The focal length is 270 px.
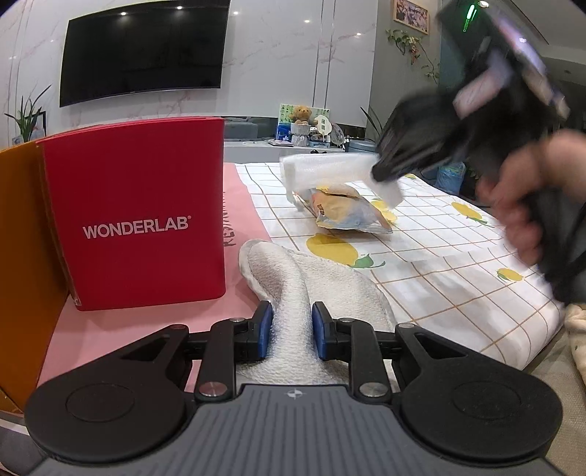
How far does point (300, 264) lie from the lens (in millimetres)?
209

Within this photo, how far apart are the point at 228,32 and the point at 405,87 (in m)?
1.470

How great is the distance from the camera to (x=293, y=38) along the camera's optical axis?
1.508 metres

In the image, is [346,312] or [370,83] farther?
[370,83]

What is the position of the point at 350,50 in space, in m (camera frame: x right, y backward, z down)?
(0.429, -1.642, -1.462)

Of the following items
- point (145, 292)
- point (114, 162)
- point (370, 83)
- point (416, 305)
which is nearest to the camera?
point (114, 162)

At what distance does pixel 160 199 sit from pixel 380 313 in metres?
0.151

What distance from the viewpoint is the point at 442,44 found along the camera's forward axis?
174.0 cm

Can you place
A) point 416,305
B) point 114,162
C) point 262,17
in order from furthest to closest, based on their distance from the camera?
point 262,17
point 416,305
point 114,162

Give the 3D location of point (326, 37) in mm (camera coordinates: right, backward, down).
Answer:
(239, -1550, -1509)

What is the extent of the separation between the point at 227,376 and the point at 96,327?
0.132 metres

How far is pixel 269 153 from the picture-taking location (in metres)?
1.640

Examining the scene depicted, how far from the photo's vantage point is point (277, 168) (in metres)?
0.558

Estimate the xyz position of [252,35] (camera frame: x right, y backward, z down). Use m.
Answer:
(-0.269, -1.425, -1.412)

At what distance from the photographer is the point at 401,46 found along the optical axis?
170.0 centimetres

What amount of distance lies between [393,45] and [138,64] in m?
1.918

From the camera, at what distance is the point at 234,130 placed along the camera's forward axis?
1.752 meters

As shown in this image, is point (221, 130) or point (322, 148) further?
point (322, 148)

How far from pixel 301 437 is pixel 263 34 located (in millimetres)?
2034

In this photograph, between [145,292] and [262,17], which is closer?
[145,292]

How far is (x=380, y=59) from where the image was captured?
172.9 centimetres

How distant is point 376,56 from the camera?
1709 millimetres

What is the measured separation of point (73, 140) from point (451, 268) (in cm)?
32.5
